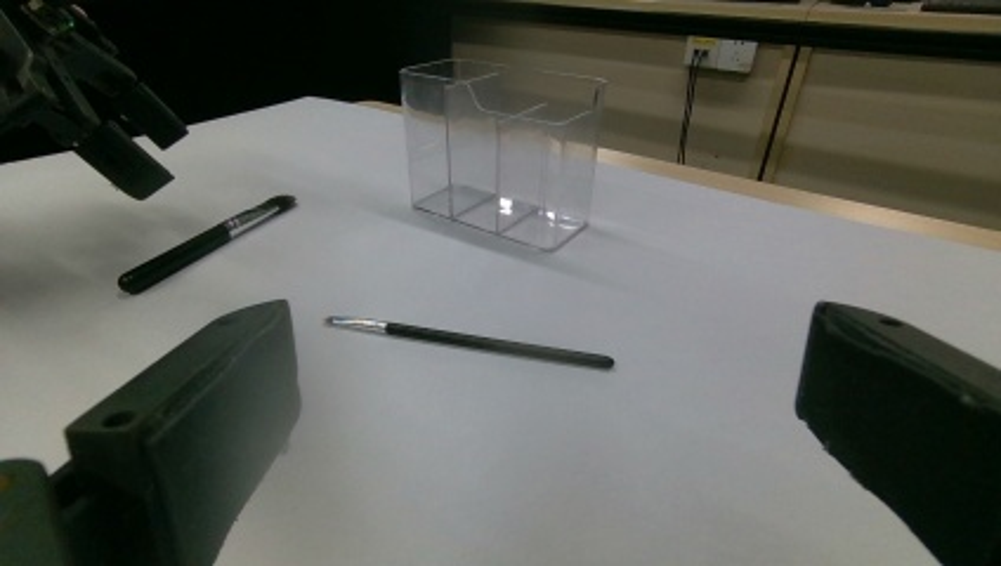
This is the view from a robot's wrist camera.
> Would the organizer at 501,121 make it through a 0.19 m-wide passage? (Y/N)
Y.
